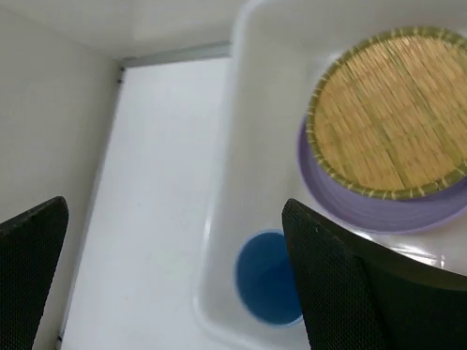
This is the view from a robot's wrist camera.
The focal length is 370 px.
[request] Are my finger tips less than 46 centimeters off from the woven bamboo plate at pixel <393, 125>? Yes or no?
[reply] Yes
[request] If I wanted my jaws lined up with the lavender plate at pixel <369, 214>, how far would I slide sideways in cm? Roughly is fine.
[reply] Right: 19 centimeters
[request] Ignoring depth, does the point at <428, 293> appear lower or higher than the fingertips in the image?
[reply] Lower
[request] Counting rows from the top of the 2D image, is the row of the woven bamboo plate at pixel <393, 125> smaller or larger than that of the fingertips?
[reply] Smaller
